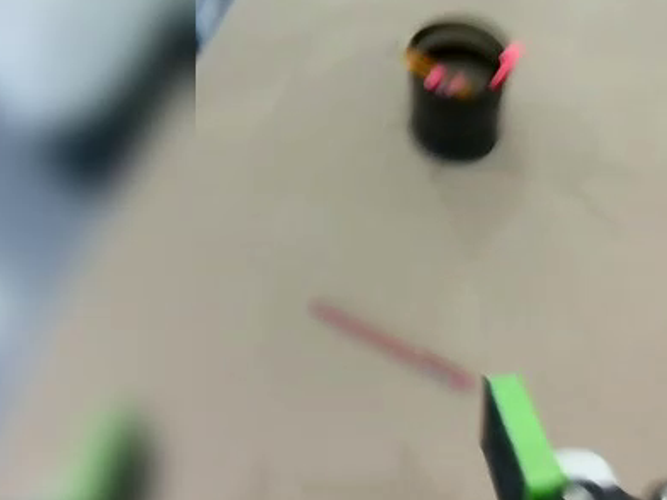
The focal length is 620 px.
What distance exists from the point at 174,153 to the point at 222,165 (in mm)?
53

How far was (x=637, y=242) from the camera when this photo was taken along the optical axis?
483mm

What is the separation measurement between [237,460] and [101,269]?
0.213 metres

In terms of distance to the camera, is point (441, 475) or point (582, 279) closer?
point (441, 475)

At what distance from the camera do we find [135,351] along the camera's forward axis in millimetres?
496

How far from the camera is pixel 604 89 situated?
54.9 cm

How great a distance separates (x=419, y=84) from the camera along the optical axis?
46.1 centimetres

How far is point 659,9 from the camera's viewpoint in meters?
0.586

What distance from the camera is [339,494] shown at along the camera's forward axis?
43.4 centimetres

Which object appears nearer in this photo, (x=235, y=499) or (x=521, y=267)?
(x=235, y=499)

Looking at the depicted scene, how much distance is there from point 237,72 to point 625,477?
1.686 ft

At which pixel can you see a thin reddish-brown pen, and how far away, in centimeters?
[390, 344], 47.3 centimeters

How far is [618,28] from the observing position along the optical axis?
57.8 cm

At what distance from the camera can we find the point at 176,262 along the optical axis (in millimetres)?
525

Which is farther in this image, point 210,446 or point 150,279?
point 150,279

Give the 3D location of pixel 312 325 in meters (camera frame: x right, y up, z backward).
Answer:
(-0.017, -0.060, -0.489)

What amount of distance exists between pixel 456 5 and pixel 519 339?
36.0cm

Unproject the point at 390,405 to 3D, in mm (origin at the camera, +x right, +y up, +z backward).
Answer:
(44, -118, -456)
